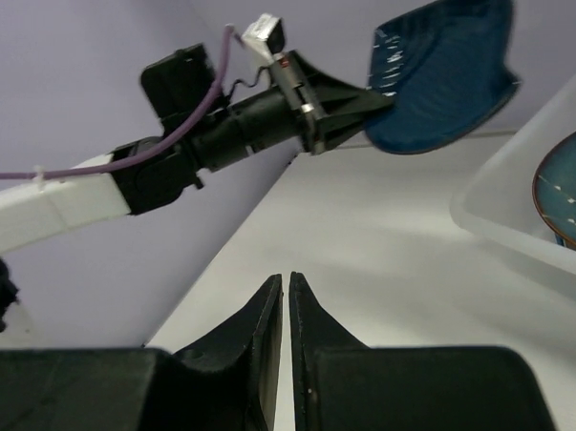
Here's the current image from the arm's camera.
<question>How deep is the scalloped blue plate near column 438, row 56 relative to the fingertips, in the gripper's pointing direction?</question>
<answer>26.4 cm</answer>
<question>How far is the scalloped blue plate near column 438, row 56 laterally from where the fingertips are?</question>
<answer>13.5 cm to the right</answer>
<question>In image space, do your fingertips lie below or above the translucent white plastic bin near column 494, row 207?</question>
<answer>below</answer>
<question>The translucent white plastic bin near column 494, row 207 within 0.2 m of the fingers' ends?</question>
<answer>no</answer>
